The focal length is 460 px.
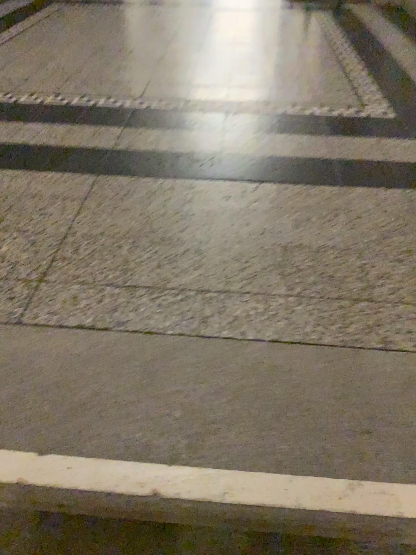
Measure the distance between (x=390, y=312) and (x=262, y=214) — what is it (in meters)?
0.50

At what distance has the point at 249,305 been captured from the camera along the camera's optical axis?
106 centimetres

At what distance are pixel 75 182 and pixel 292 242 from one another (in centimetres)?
75

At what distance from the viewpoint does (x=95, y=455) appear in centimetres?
79

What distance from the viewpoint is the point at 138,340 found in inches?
38.3

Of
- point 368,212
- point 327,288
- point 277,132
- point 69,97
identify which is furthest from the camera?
point 69,97

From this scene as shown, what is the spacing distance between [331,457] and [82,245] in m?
0.82

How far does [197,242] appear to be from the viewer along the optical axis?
1265 mm

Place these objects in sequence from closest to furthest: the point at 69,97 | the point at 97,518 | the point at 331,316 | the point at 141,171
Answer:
1. the point at 97,518
2. the point at 331,316
3. the point at 141,171
4. the point at 69,97

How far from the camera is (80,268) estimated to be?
1.17 meters

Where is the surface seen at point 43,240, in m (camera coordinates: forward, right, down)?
(1.28, -0.46, -0.09)

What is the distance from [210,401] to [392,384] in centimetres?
36

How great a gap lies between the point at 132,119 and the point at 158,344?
4.30ft

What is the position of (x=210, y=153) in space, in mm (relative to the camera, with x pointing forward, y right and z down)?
(1695, 11, -433)

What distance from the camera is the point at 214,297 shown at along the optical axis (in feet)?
3.56

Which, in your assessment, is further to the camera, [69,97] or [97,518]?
[69,97]

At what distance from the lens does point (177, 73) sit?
98.2 inches

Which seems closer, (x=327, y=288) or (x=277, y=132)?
(x=327, y=288)

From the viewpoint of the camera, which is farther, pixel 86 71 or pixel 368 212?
pixel 86 71

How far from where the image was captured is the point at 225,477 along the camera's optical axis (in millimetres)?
736

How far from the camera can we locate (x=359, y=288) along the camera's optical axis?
111cm

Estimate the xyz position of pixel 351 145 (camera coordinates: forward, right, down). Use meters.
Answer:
(1.77, 0.55, -0.49)

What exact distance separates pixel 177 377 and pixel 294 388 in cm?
23
